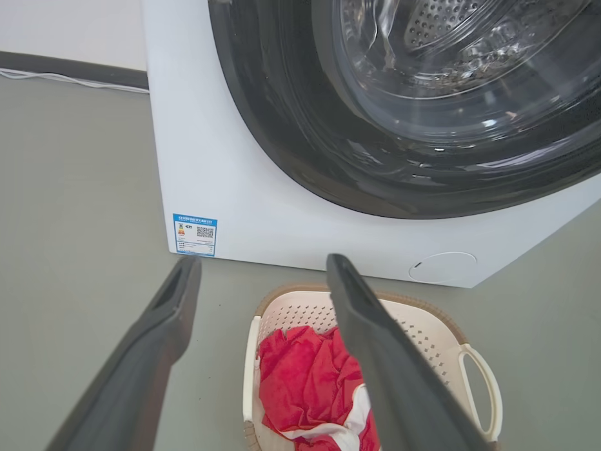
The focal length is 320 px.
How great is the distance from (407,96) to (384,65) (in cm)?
4.7

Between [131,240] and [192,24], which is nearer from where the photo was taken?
[192,24]

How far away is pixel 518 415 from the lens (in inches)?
21.88

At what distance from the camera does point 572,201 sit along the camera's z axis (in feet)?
1.475

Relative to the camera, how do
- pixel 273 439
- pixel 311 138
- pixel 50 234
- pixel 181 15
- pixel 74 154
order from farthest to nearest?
pixel 74 154 > pixel 50 234 > pixel 273 439 > pixel 311 138 > pixel 181 15

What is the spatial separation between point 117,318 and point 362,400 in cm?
38.2

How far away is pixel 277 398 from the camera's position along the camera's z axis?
0.447 m

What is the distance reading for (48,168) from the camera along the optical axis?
1.976 ft

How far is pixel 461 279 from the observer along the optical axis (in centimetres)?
63.4

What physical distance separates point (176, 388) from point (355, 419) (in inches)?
9.92

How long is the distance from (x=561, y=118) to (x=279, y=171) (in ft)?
1.023

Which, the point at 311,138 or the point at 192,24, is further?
the point at 311,138

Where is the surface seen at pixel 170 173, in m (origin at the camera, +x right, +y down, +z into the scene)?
(-0.169, -0.068, 0.388)

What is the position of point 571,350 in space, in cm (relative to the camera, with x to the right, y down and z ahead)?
(54.6, 25.2, 66.9)

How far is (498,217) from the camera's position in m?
0.473

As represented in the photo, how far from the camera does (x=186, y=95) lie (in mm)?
297

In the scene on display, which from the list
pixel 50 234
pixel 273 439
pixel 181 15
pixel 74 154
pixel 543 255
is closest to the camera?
pixel 181 15

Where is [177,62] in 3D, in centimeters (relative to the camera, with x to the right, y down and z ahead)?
(-11.2, -14.9, 26.9)

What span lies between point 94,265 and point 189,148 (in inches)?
12.66

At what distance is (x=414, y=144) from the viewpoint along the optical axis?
1.239ft

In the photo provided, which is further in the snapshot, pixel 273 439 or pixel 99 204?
pixel 99 204

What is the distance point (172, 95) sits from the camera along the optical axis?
296mm

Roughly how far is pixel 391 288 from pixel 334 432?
0.308m
